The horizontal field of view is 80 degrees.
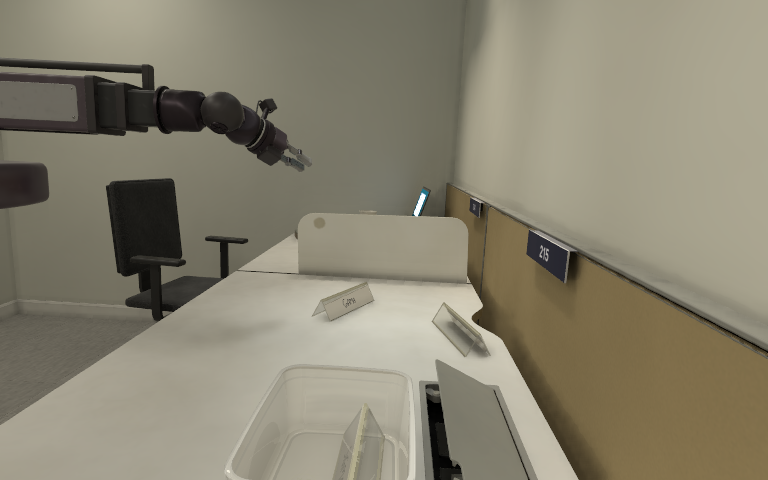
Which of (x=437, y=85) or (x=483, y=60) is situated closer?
(x=483, y=60)

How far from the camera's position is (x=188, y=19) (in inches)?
106.08

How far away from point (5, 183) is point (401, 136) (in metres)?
2.108

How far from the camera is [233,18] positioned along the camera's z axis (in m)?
2.682

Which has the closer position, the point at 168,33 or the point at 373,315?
the point at 373,315

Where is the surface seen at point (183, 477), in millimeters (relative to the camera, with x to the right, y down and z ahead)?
(-231, 274, 528)

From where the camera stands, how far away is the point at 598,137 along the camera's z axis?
730 mm

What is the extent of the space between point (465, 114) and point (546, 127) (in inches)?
57.17

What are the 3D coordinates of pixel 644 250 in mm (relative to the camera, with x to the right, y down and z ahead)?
(327, 13, 575)

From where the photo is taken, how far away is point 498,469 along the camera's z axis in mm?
536

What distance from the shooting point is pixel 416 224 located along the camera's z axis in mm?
1415

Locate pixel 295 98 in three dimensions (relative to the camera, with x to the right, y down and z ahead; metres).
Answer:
(-0.530, -0.848, 2.745)

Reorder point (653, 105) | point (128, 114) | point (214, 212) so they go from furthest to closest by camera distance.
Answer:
point (214, 212) → point (128, 114) → point (653, 105)

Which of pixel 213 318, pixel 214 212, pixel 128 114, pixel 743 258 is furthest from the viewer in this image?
pixel 214 212

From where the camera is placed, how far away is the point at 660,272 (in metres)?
0.537

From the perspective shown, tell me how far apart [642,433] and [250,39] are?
111.09 inches

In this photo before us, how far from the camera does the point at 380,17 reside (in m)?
2.647

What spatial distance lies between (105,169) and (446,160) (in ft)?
6.972

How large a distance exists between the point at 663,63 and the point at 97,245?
3.257m

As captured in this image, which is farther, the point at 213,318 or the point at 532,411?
the point at 213,318

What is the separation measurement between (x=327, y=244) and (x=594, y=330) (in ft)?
3.132

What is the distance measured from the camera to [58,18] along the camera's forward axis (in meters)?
2.725

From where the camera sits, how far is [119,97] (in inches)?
30.66
